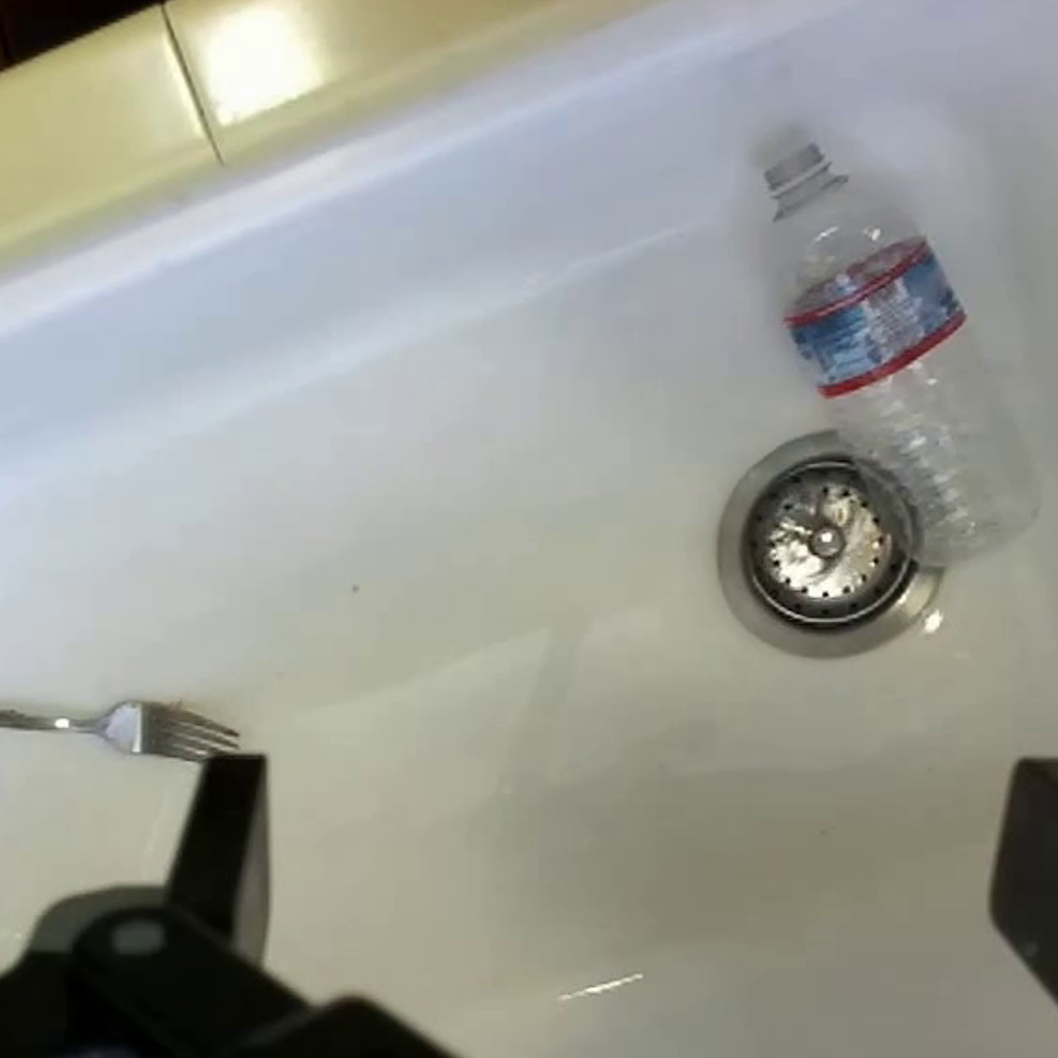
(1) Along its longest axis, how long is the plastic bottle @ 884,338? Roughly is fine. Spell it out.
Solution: Twenty-one centimetres
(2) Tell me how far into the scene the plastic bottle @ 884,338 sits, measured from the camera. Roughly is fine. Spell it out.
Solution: Fifty-nine centimetres
